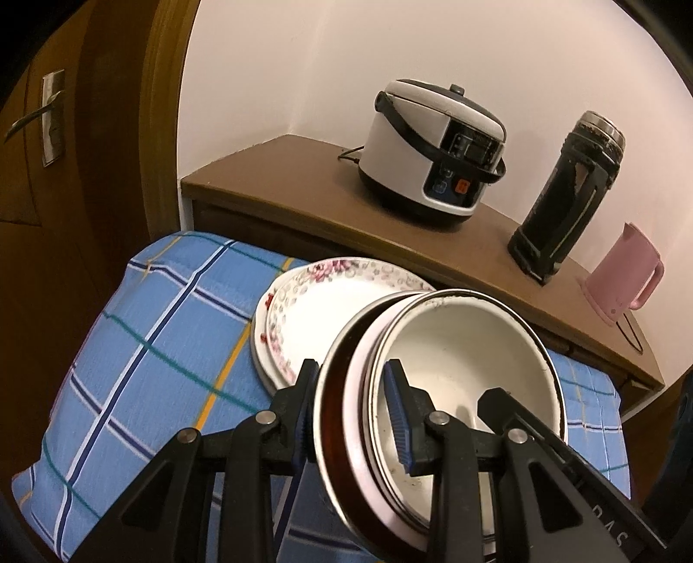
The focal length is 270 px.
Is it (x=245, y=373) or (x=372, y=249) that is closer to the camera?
(x=245, y=373)

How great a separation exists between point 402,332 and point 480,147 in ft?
1.04

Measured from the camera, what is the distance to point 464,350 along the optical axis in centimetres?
13.2

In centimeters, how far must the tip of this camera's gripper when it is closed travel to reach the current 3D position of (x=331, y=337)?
11.8

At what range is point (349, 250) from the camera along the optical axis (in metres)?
0.34

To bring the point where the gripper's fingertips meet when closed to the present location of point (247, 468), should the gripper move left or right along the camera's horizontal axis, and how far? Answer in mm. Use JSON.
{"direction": "left", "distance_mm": 27}

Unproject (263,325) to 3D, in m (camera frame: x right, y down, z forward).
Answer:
(-0.069, 0.022, 0.207)

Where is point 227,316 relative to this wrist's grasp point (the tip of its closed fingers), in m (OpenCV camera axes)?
(-0.115, -0.017, 0.104)

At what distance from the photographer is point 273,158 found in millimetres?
435

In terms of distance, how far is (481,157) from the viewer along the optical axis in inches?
11.71

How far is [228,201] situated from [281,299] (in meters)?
0.20

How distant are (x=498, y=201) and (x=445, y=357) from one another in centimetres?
66.1

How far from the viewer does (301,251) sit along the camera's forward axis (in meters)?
0.35

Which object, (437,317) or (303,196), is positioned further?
(303,196)

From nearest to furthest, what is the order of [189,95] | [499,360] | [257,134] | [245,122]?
[499,360] → [189,95] → [245,122] → [257,134]

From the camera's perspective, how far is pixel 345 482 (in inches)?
2.44

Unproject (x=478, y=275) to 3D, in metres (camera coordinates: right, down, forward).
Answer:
(0.176, -0.030, 0.330)

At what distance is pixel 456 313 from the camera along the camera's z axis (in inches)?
4.71

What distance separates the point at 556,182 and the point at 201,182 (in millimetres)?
561

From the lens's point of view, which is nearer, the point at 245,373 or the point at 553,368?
the point at 553,368

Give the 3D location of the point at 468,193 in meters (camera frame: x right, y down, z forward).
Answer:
(0.174, -0.151, 0.337)

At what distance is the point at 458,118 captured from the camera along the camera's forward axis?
0.26 m

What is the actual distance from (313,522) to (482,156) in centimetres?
44.1

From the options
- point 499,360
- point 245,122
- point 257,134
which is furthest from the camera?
point 257,134

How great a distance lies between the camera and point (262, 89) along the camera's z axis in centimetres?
37.6

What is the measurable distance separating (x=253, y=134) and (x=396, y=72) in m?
0.37

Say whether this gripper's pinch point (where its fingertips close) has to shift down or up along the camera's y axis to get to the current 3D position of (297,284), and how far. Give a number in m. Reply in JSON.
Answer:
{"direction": "up", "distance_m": 0.048}
